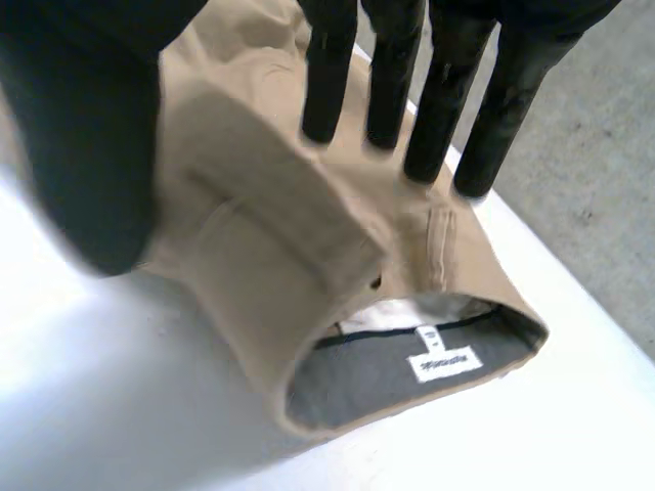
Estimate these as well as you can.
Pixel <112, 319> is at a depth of nineteen centimetres.
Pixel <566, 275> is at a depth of sixty-one centimetres.
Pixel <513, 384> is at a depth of thirty-one centimetres.
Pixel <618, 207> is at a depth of fifty-eight centimetres.
